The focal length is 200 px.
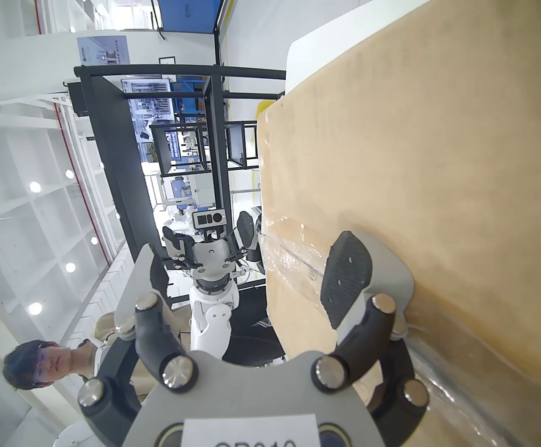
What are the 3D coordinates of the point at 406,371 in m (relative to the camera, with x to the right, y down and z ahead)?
(0.048, 0.052, 0.067)

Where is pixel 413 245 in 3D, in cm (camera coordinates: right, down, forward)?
(5.9, 1.0, 8.1)

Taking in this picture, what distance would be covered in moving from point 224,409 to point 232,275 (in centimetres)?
32.4

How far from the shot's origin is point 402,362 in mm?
70

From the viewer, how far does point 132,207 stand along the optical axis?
2.200 feet

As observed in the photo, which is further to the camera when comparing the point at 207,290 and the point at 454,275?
the point at 207,290

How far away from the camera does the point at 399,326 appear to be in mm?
73

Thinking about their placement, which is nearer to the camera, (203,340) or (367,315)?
(367,315)

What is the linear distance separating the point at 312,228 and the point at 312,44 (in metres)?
0.393

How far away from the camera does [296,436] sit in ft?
0.143

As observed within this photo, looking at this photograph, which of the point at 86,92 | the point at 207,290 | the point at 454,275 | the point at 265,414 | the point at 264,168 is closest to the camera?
the point at 265,414

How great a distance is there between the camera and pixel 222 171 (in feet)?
2.179

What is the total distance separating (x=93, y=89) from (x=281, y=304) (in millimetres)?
686

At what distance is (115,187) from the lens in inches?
22.77

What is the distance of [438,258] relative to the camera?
74 millimetres

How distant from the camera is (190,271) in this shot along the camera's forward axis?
322mm

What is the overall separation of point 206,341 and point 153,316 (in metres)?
0.408

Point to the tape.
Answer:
(292,254)
